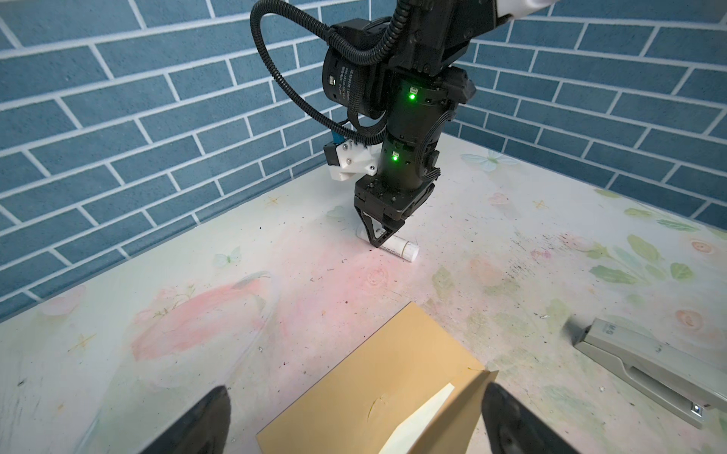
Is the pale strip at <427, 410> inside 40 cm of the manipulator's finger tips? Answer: Yes.
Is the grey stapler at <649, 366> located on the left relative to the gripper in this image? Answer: No.
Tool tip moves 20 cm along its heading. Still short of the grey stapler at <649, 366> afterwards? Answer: No.
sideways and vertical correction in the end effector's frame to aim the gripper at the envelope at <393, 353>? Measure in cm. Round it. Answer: Right by 5 cm / down by 15 cm.
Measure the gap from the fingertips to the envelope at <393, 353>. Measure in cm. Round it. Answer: 22 cm.
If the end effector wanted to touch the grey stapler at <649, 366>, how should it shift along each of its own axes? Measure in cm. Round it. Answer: Right by 28 cm / down by 11 cm / forward by 10 cm.
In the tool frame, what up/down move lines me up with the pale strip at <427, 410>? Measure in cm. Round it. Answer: Down by 16 cm.
